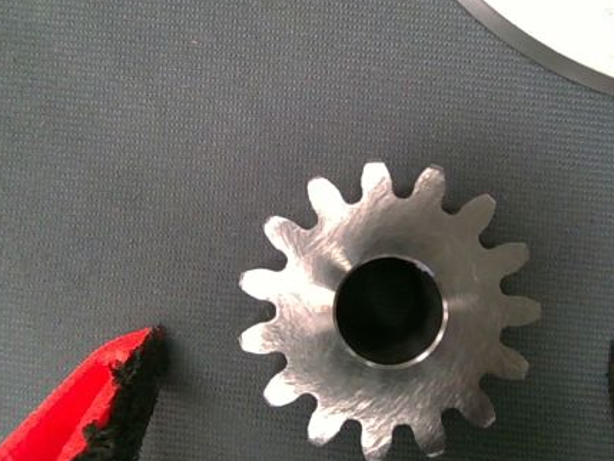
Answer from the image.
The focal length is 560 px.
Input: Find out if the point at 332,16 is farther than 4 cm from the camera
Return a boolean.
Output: True
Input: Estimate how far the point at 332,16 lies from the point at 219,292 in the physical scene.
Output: 5.3 cm
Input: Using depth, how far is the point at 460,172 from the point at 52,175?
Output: 7.2 cm
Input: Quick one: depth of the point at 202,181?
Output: 10.0 cm
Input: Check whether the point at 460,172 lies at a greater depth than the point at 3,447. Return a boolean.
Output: True
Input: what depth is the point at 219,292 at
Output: 9.9 cm
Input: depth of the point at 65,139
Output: 10.0 cm
